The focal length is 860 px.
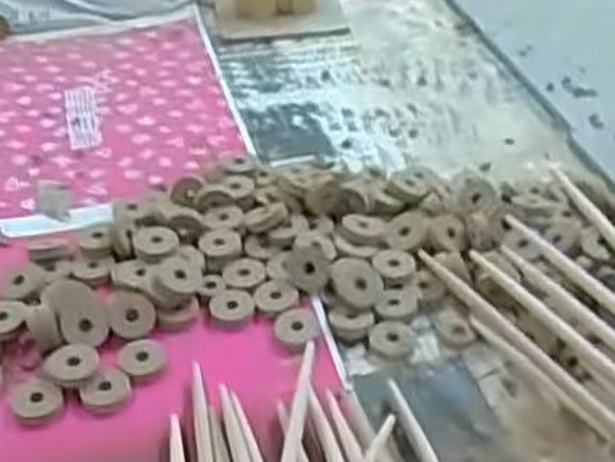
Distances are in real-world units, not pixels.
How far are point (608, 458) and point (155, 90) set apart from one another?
0.614 meters

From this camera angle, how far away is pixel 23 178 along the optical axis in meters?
0.812

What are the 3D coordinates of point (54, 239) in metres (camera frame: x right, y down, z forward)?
(-0.214, 0.008, 0.719)

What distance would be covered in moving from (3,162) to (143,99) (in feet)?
0.573

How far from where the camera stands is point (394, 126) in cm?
87.8

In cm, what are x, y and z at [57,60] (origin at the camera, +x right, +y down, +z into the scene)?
(-29.1, -19.8, 100.5)

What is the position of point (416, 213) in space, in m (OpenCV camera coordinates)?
(0.093, -0.014, 0.742)

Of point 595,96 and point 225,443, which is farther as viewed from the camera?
point 595,96

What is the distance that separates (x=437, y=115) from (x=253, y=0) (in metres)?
0.306

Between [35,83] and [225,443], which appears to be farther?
[35,83]

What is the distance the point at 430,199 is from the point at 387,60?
11.21 inches

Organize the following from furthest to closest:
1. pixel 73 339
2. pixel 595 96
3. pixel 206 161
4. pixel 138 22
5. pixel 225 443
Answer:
pixel 138 22
pixel 595 96
pixel 206 161
pixel 73 339
pixel 225 443

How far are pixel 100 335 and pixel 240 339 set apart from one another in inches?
4.20

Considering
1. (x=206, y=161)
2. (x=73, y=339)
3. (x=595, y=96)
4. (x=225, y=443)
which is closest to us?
(x=225, y=443)

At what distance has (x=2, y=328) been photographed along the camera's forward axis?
62.8cm

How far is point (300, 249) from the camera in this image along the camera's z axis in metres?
0.695

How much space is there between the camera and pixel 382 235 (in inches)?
28.05

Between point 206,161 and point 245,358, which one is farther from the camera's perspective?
point 206,161

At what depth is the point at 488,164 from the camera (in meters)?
0.824

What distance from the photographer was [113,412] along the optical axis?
0.582m

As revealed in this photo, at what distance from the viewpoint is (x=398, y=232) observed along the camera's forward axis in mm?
714

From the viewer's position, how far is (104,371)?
1.953 feet

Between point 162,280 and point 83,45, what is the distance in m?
0.493
